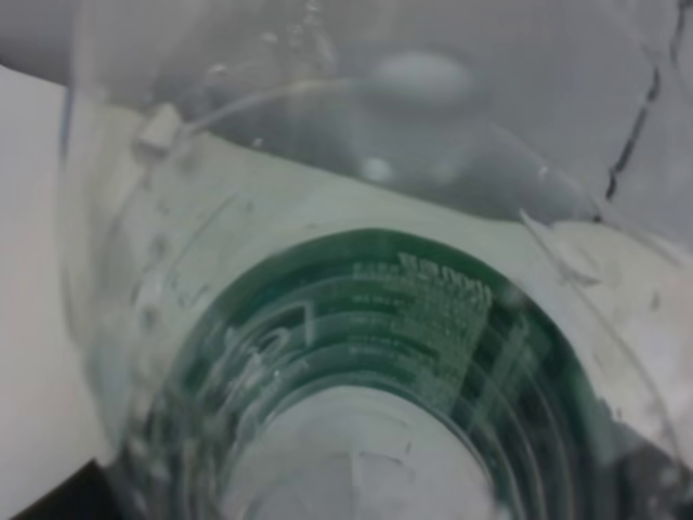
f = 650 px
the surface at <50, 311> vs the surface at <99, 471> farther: The surface at <50, 311>.
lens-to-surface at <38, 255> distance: 27.6 centimeters.
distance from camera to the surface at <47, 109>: 35.2 centimeters.
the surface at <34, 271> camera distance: 26.9 centimeters.
